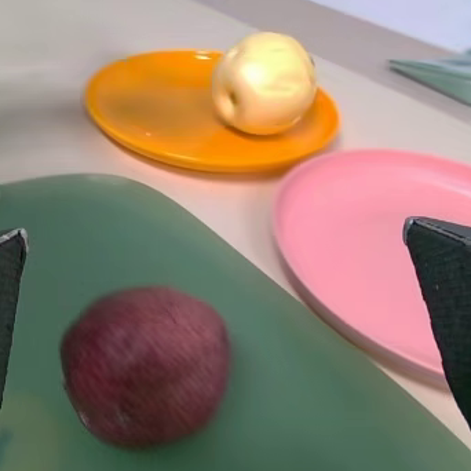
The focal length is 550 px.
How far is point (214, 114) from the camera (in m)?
0.44
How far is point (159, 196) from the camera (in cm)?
34.2
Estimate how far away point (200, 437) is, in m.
0.21
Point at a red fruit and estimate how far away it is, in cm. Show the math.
Location: (143, 362)
Opposite edges: (65, 378), (230, 354)
Apparent size = √((230 - 65)² + (378 - 354)²) = 167 px
Physical size ≈ 5.9 cm
Depth = focal length · physical size / apparent size = 550 · 5.9 / 167 = 19.4 cm
